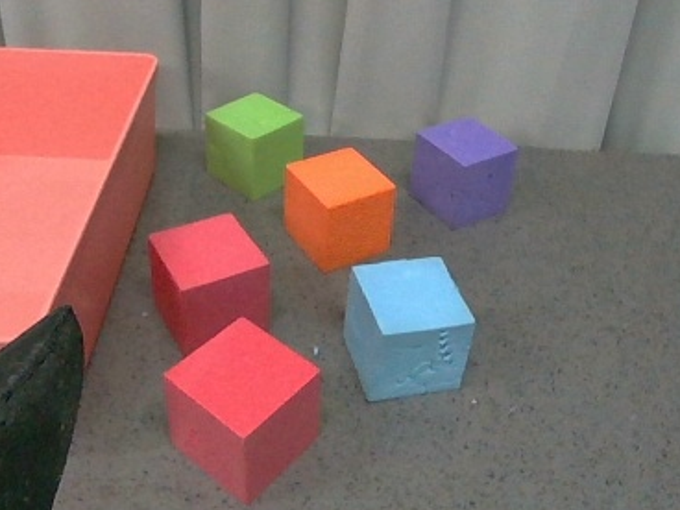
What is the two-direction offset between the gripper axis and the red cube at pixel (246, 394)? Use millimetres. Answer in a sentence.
In the end effector's frame, pointing the fingers straight at the red cube at pixel (246, 394) calls for a shift of 46 millimetres to the left and 207 millimetres down.
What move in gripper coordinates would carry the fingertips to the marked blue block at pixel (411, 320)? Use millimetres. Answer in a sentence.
In the end effector's own frame, reaching the marked blue block at pixel (411, 320) takes a move of 45 millimetres to the right, 208 millimetres down and 258 millimetres forward.
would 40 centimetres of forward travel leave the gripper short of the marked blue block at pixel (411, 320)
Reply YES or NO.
NO
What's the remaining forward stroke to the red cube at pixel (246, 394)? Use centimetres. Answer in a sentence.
The gripper's remaining advance to be level with the red cube at pixel (246, 394) is 19.8 centimetres.
